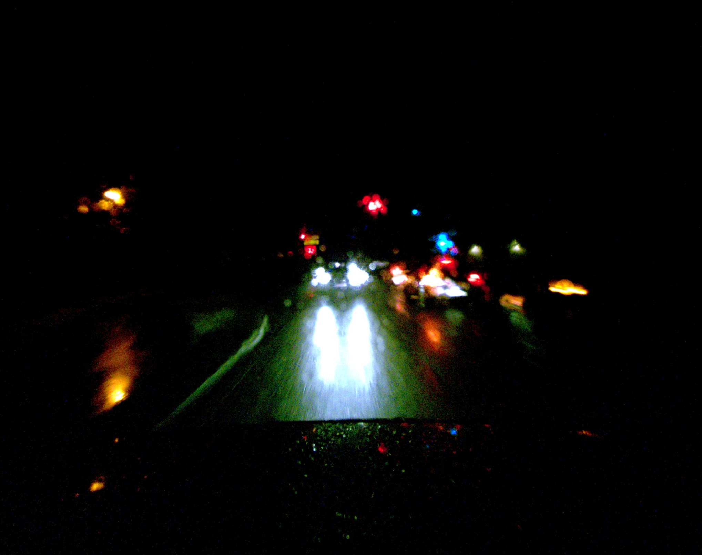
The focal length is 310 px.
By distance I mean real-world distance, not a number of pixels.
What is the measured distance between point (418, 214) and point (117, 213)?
75753 mm

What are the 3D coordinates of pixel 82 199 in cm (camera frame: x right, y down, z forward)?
(-5878, -1707, 6625)

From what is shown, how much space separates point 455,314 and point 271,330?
203 inches

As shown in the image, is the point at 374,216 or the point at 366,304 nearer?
the point at 366,304

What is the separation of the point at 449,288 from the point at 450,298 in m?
0.29

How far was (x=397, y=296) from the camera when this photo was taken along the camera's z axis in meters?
13.7

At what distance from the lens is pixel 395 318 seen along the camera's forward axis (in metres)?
8.85

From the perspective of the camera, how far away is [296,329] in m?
7.80

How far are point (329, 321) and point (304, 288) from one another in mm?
10784

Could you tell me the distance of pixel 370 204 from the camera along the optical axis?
86.2 ft

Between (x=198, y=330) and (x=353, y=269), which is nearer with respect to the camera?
(x=198, y=330)

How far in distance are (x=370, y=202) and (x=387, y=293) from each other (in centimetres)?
1323

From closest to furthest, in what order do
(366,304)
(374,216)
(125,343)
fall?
(125,343) → (366,304) → (374,216)

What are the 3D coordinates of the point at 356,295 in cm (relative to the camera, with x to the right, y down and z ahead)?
(29, 83, 1436)

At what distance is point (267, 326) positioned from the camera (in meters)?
8.16

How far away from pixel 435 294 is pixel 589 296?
5.95 m

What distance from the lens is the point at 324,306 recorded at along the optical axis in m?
11.4

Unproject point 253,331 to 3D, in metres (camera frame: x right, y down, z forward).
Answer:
(-2.21, 1.22, 7.12)

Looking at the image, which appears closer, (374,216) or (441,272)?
(441,272)

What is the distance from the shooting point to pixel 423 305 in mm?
9716

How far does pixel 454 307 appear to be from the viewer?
9.20 m

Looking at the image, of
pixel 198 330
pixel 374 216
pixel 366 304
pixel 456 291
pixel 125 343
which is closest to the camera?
pixel 125 343

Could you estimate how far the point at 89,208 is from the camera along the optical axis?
68681mm
